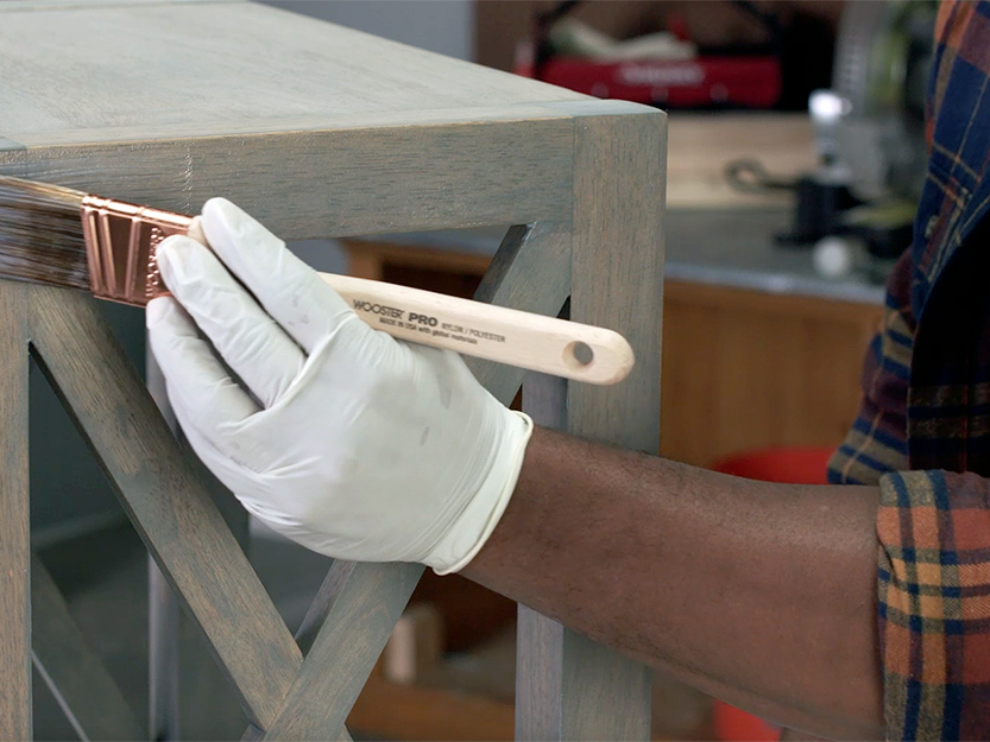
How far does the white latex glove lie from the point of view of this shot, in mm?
834 mm.

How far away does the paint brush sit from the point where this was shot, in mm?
830 mm.

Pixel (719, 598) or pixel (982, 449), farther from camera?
Pixel (982, 449).

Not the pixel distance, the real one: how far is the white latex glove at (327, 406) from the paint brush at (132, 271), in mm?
100 mm.

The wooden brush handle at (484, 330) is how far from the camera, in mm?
824 mm.

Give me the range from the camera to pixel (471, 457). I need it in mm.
892 mm.

